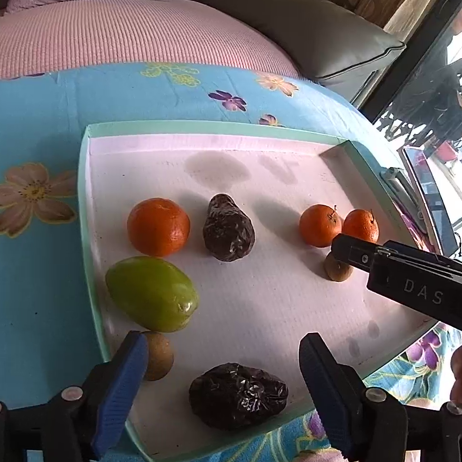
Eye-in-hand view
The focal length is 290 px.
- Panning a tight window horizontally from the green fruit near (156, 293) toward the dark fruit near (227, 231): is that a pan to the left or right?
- Right
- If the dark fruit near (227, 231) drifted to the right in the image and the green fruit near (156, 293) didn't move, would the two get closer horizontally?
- No
